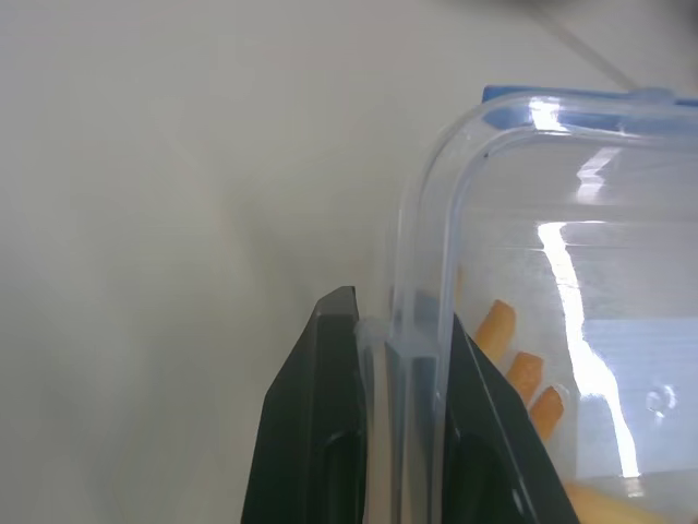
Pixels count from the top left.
Is pixel [324, 300] more distant from the camera than 10 cm?
no
depth of pixel [465, 369]
7.0 cm
Please compute the straight-line distance between pixel [438, 406] and pixel [442, 353].
0.9 cm
Less than 10 cm between the lens and pixel [343, 391]?
yes
Measure the straight-line distance from pixel [343, 391] to pixel [462, 332].
2.6 cm
How far are pixel [328, 322] and pixel [324, 300] from each other?
0.8 cm
Give me the depth of pixel [442, 353].
7.3 cm
Please report the distance between the lens and pixel [462, 332].
7.7 cm
